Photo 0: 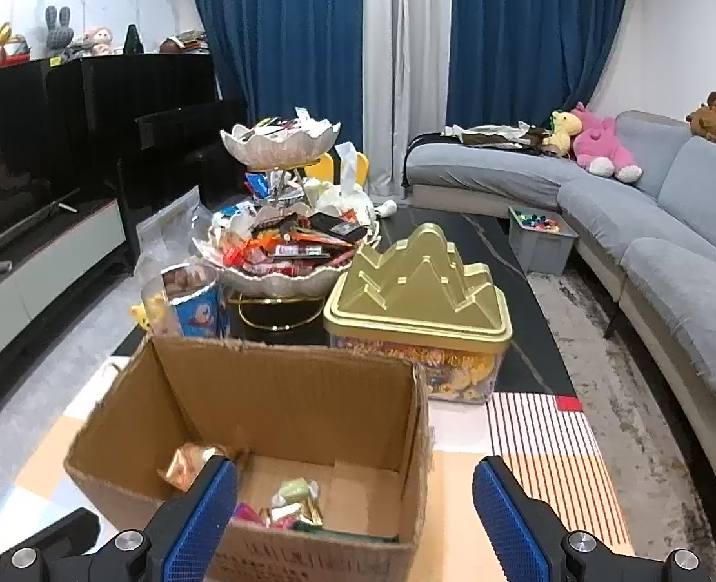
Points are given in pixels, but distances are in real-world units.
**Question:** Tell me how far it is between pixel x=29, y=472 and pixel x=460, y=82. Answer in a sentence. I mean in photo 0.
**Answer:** Pixel x=29, y=472 and pixel x=460, y=82 are 276 cm apart.

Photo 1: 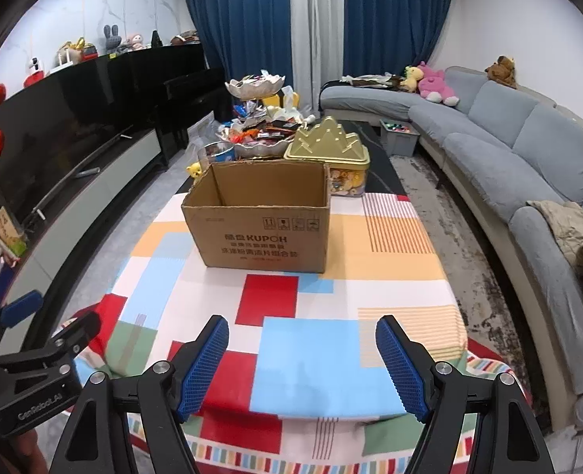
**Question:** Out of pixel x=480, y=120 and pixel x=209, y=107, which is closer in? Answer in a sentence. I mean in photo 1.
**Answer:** Of pixel x=480, y=120 and pixel x=209, y=107, the one in front from the camera's view is pixel x=480, y=120.

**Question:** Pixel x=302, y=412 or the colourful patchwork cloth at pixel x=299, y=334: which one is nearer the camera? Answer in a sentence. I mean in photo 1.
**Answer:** Looking at pixel x=302, y=412 and the colourful patchwork cloth at pixel x=299, y=334, what sits nearer the lens is pixel x=302, y=412.

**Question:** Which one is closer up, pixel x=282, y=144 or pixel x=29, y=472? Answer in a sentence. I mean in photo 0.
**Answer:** Of pixel x=282, y=144 and pixel x=29, y=472, the lower depth value goes to pixel x=29, y=472.

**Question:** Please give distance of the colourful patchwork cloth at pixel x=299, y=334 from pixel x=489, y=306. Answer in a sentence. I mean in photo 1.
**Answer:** The straight-line distance between the colourful patchwork cloth at pixel x=299, y=334 and pixel x=489, y=306 is 89 cm.

